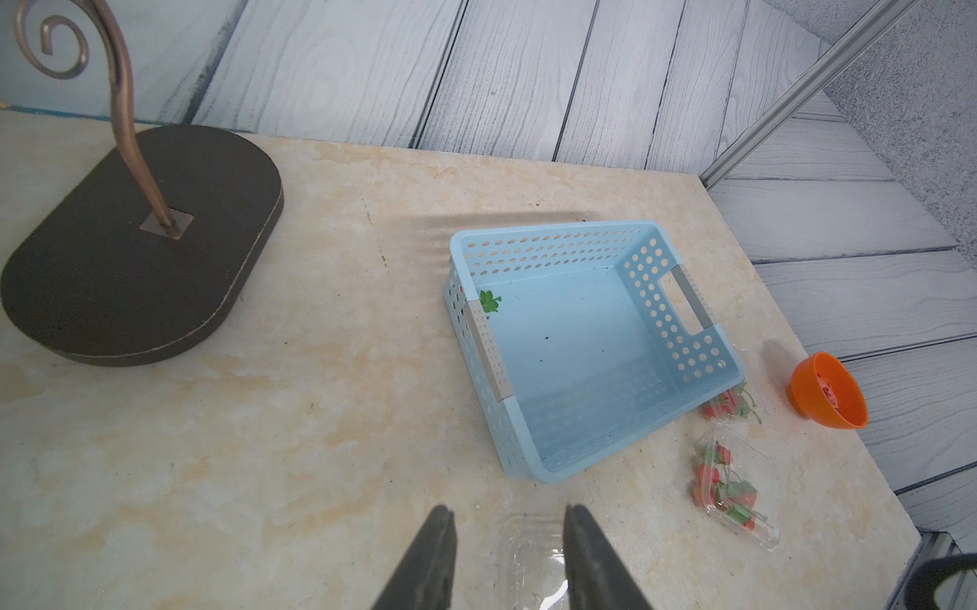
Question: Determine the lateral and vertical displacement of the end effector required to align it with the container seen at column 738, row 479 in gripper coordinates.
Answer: right: 28.6 centimetres, then down: 25.5 centimetres

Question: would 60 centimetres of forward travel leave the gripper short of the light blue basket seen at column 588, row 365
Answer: no

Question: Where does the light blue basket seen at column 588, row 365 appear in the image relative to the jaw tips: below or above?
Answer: above

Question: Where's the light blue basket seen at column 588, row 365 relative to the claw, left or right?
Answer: right

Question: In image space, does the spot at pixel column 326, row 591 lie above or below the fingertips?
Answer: below

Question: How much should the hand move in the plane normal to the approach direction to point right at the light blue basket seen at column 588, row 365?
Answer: right: 10.7 centimetres, then down: 13.7 centimetres

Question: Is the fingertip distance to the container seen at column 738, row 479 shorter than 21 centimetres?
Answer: no

